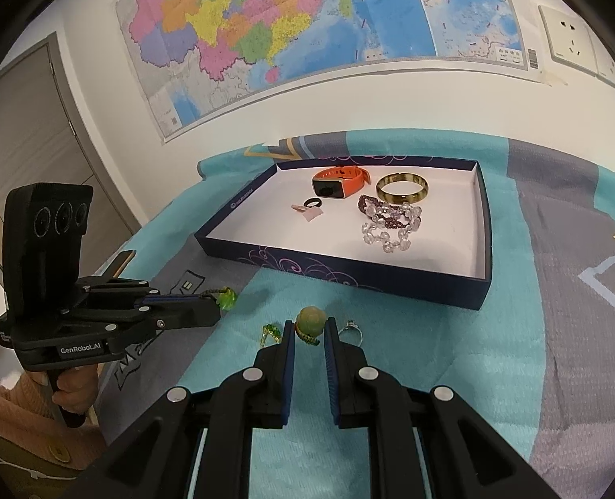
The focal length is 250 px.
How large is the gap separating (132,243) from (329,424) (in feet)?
1.69

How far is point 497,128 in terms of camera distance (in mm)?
238

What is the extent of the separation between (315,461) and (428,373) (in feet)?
0.28

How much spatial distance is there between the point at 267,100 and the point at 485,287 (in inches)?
18.15

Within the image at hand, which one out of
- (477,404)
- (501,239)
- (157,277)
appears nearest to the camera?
(477,404)

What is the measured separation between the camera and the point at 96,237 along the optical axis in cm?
99.9

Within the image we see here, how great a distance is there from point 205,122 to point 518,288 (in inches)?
26.32

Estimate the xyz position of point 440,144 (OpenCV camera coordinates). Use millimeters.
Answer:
(188, -153, 291)

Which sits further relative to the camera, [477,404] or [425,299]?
[425,299]

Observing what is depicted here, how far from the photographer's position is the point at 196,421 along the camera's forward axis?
0.198 feet

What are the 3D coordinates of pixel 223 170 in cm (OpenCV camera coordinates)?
(-20.5, -19.7, 56.3)

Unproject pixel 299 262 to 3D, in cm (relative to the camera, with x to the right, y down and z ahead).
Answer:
(-0.6, 1.1, 20.1)

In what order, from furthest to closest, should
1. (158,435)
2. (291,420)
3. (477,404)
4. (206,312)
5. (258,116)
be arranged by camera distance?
(258,116), (206,312), (291,420), (477,404), (158,435)

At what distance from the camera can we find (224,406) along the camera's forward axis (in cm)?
5.9

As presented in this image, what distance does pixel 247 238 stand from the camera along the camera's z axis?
0.932 feet

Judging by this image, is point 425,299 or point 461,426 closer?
point 461,426

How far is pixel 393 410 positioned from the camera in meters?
0.06

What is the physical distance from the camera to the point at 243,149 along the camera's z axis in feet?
1.66

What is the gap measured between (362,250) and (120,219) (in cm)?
147.8

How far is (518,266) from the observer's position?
0.15 metres

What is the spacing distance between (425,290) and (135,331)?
18.3 cm

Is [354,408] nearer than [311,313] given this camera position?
Yes

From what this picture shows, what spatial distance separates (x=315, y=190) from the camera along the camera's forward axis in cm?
30.4
